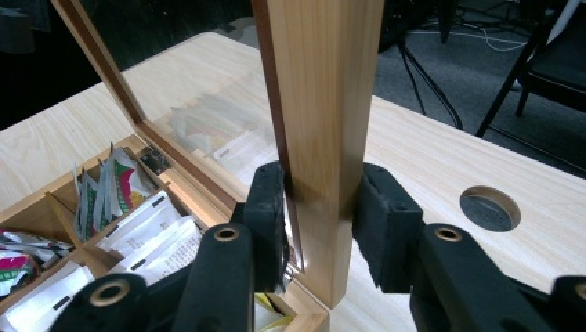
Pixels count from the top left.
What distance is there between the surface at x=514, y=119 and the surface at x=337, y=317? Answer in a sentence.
distance from the surface at x=514, y=119 to the surface at x=337, y=317 is roughly 52.2 inches
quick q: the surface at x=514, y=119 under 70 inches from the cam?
yes
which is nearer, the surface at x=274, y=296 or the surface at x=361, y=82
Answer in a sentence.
In the comparison between the surface at x=274, y=296 and the surface at x=361, y=82, the closer to the camera is the surface at x=361, y=82.
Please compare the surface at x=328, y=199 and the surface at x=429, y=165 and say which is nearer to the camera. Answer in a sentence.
Comparing the surface at x=328, y=199 with the surface at x=429, y=165, the nearer to the camera is the surface at x=328, y=199.
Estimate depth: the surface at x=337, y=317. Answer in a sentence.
The depth of the surface at x=337, y=317 is 8.9 inches.
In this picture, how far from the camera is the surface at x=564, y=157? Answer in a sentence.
In camera coordinates, the surface at x=564, y=157 has a depth of 41.2 inches.
